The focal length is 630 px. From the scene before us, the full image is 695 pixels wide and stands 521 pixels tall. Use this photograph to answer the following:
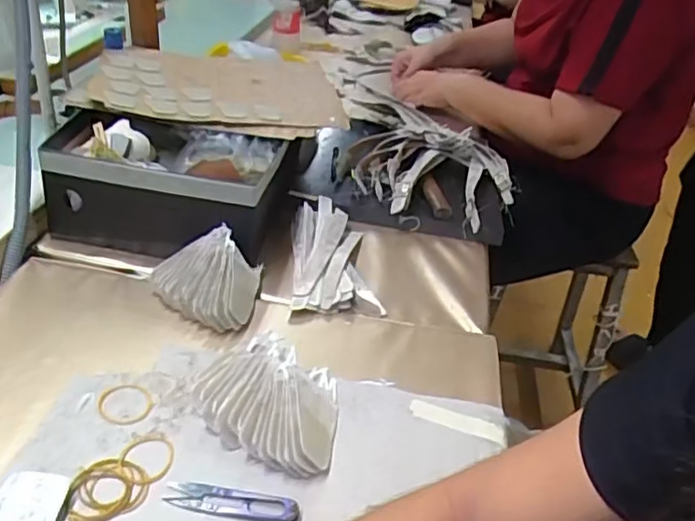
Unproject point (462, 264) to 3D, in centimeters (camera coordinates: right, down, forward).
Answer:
(14.5, 0.5, 79.9)

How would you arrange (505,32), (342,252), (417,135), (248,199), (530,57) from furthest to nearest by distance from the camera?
(505,32) > (530,57) > (417,135) > (342,252) > (248,199)

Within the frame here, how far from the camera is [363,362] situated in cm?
61.8

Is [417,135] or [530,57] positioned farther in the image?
[530,57]

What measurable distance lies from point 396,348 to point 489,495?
0.298m

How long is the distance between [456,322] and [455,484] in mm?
324

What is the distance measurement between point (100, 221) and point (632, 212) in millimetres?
933

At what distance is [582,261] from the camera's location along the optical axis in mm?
1221

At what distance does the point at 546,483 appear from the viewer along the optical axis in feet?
1.055

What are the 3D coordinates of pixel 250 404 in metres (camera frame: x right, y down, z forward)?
(-0.081, 0.121, 0.527)

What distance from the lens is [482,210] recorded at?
2.699ft

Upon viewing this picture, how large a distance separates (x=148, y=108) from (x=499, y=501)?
600 mm

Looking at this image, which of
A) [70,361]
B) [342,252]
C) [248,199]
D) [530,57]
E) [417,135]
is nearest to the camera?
[70,361]

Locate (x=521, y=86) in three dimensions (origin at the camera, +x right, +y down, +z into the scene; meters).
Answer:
(0.311, -0.312, 1.134)

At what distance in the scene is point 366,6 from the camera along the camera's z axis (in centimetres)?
171.2

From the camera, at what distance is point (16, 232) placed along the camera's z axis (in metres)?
0.686

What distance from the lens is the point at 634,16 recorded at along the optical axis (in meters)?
0.930

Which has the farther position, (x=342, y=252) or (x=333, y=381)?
(x=342, y=252)

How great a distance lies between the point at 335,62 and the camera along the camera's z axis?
1366 millimetres

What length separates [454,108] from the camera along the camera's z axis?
3.692 ft

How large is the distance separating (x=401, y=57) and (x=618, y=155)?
1.590ft

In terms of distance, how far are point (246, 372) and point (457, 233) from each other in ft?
1.313

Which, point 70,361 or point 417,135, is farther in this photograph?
point 417,135
